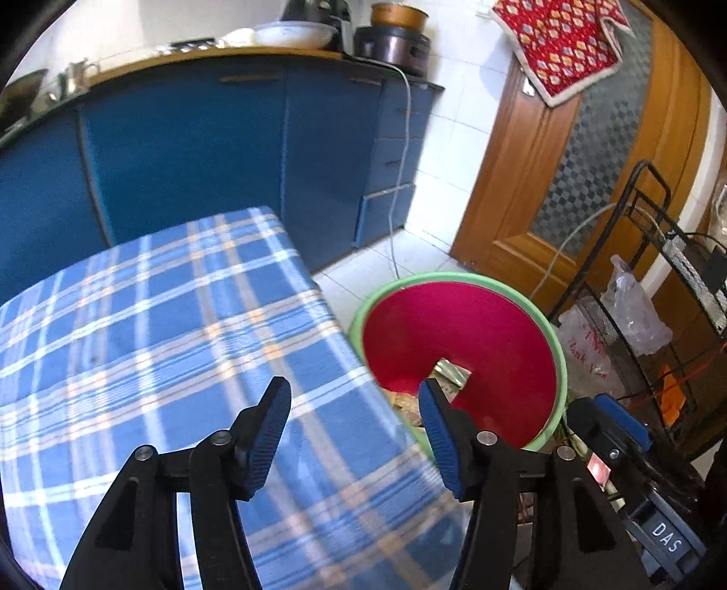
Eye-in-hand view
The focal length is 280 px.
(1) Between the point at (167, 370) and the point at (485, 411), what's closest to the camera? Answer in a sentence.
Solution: The closer one is the point at (167, 370).
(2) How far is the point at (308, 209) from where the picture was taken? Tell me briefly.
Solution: Approximately 84.1cm.
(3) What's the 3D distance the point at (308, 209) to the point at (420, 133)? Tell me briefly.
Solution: 65.6cm
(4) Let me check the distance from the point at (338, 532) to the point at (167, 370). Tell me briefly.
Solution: Around 16.4cm.
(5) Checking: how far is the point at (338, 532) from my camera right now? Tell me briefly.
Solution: 12.2cm or so.
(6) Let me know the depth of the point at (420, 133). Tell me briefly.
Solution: 102.8cm, roughly.
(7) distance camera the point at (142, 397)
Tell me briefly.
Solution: Somewhere near 15.5cm.
